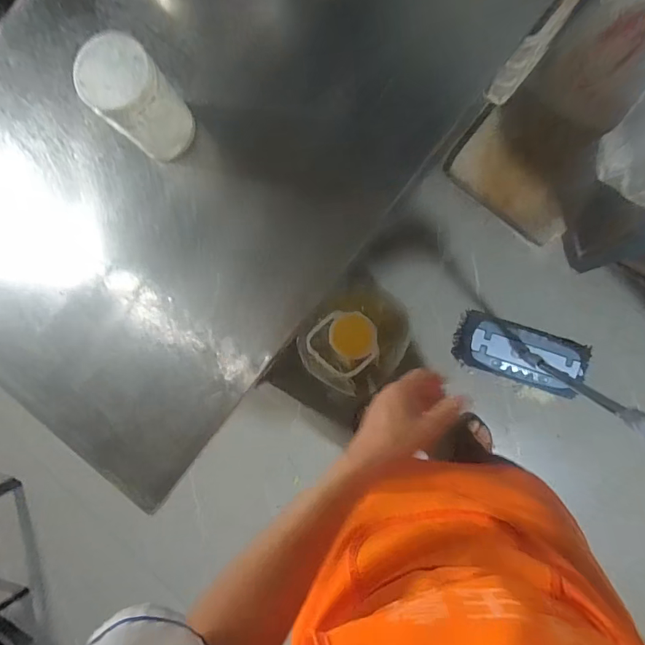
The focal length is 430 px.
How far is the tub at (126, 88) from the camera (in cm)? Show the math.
Edges: (83, 44), (188, 149)
True size ~ 15.5 cm
Size in pixels = sqrt((188 - 83)**2 + (149 - 44)**2) = 148 px
Distance from the camera = focal length * true size / size in pixels = 430 * 15.5 / 148 = 45.0 cm
